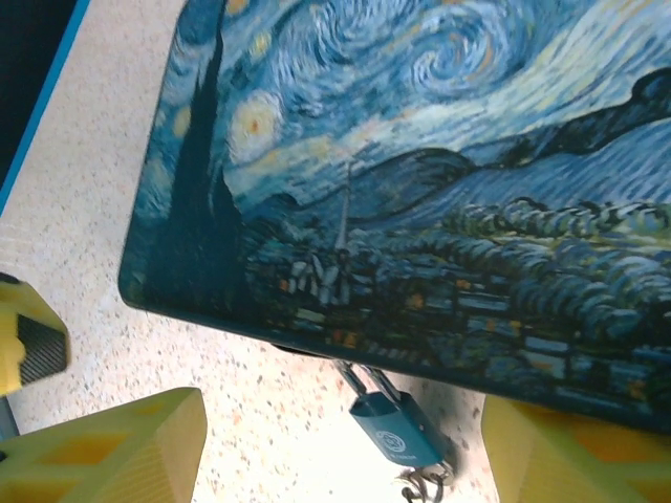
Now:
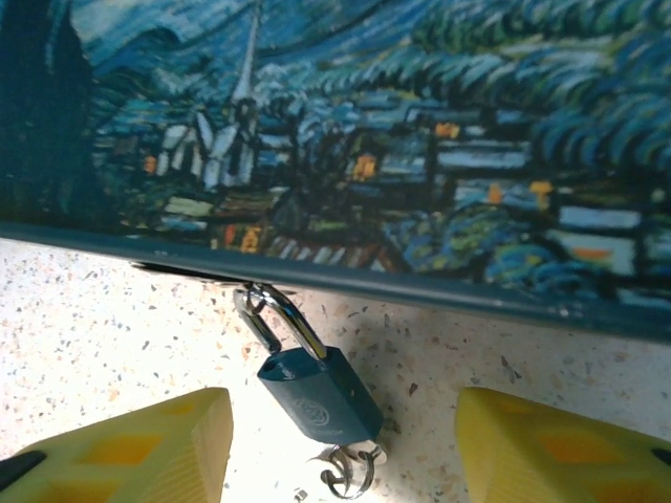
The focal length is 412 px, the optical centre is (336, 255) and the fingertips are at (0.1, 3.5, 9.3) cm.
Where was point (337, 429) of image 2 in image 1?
[411, 454]
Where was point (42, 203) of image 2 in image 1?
[213, 303]
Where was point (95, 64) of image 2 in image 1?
[243, 212]
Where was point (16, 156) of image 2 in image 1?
[193, 269]
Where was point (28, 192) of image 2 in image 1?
[203, 294]
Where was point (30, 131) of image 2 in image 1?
[202, 253]
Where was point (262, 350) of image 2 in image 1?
[353, 394]
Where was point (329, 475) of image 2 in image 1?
[408, 491]
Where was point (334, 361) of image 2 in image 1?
[406, 403]
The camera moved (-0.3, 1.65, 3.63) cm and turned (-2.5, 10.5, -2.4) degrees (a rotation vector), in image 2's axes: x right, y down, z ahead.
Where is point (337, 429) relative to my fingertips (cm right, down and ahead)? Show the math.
Same point in image 1: (411, 454)
Lens distortion: small, but there's too little parallax to triangulate reliably
Depth by eye ≈ 10.2 cm
Right of the camera = (x - centre x) * depth / focal length = (337 - 336) * 10.2 / 412 = 0.0 cm
Down from the camera = (y - centre y) * depth / focal length = (429 - 255) * 10.2 / 412 = 4.3 cm
Offset = (right, down, depth) - fingertips = (0.0, 4.3, 10.2) - (0.1, 3.5, 9.3) = (-0.1, 0.8, 0.9) cm
Between the fingers? maybe
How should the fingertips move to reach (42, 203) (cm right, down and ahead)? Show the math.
Same point in image 1: (213, 303)
Lens distortion: small
Without the rotation = (213, 303) rotated by (2.5, -10.5, 2.4) degrees = (124, 281)
Disparity in x = 124 - 42 = 82 px
Pixels from centre = 124 - 336 = -212 px
Depth = (focal length * move right - pixels from centre * move ahead) / disparity = (412 * (-0.3) - (-212) * 3.63) / 82 = (-123.6 - (-769.56)) / 82 = 645.96 / 82 = 7.9 cm
Right of the camera = (x - centre x) * depth / focal length = (42 - 336) * 7.9 / 412 = -5.6 cm
Down from the camera = (y - centre y) * depth / focal length = (203 - 255) * 7.9 / 412 = -1.0 cm
Offset = (right, down, depth) - fingertips = (-5.6, -1.0, 7.9) - (0.1, 3.5, 9.3) = (-5.7, -4.5, -1.4) cm
Between the fingers? no
